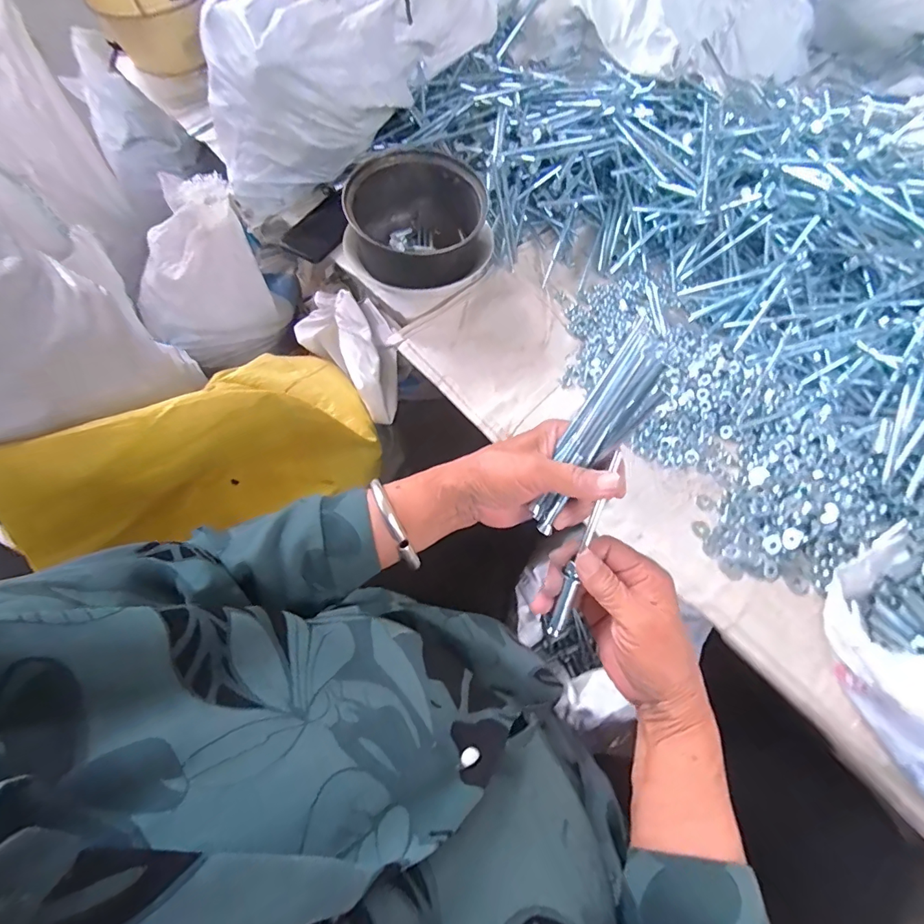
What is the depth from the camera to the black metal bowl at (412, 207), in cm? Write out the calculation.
Opposite edges: (342, 208), (488, 208)
Real span across the view: about 18.8 cm
Apparent span = 488 - 342 = 146 px
Focal length: about 460 px
Depth = focal length * real span / apparent span = 460 * 18.8 / 146 = 59.2 cm
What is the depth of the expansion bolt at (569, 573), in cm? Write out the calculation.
Opposite edges: (622, 459), (547, 637)
Real span across the view: about 13.8 cm
Apparent span = sqrt((622 - 547)^2 + (637 - 459)^2) = 193 px
Depth = focal length * real span / apparent span = 460 * 13.8 / 193 = 32.9 cm
